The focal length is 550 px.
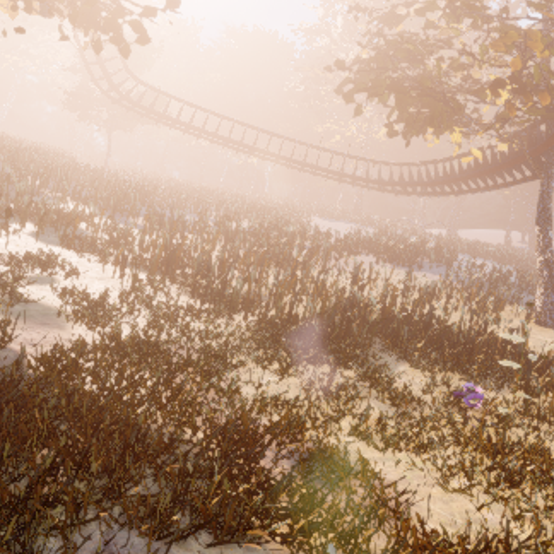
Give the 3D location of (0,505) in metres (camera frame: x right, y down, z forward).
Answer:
(-2.50, 2.06, 5.14)

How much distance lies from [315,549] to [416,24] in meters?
54.6

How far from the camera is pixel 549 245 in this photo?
71.0 feet

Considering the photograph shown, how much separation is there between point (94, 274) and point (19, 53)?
51.7 meters

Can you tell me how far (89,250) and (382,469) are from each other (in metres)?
11.2

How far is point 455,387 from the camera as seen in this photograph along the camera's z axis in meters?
12.6

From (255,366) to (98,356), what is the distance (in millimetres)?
2958

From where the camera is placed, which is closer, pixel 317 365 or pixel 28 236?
pixel 317 365

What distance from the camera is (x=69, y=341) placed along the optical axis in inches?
353

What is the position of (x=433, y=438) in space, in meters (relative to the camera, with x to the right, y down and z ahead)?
(2.73, 2.78, 9.58)

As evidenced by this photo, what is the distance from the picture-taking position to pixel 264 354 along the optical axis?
35.0 feet

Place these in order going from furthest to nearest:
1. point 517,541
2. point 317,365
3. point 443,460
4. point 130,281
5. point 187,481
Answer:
point 130,281
point 317,365
point 443,460
point 517,541
point 187,481

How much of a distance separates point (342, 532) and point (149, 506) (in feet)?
6.70

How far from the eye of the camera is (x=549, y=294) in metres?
21.5

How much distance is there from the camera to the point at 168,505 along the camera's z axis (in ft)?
17.2

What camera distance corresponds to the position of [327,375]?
36.7 feet

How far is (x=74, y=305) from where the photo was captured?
36.5ft

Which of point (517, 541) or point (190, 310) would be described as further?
point (190, 310)

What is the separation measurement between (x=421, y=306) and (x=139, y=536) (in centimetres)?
1451

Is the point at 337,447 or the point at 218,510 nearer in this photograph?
the point at 218,510

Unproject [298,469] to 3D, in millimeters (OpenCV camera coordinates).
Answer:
(295, 2547, 7430)

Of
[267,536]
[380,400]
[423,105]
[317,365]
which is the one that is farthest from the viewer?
[423,105]

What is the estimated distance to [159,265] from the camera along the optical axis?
16395 mm
